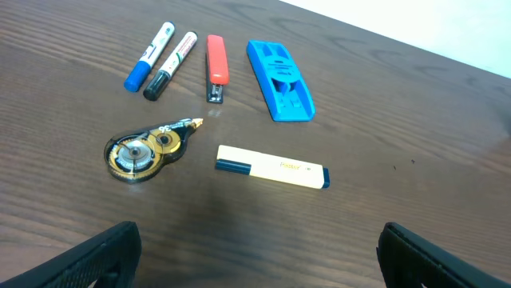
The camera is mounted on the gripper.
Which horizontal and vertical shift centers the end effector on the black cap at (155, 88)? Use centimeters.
left 10.8; up 0.5
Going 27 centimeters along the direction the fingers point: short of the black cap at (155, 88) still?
no
